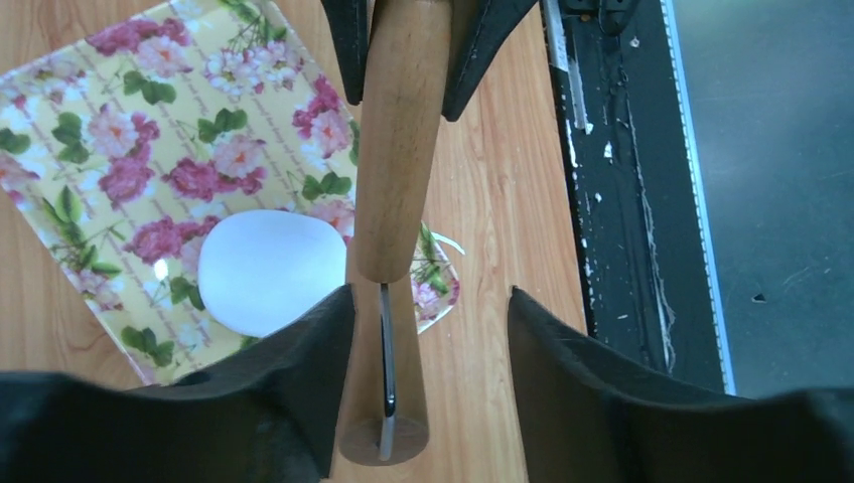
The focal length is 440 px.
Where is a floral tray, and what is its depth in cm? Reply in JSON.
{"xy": [179, 125], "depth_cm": 30.9}
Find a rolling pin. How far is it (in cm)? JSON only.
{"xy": [381, 440], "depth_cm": 13.7}
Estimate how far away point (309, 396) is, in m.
0.097
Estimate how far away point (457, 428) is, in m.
0.335
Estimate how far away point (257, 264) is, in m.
0.303
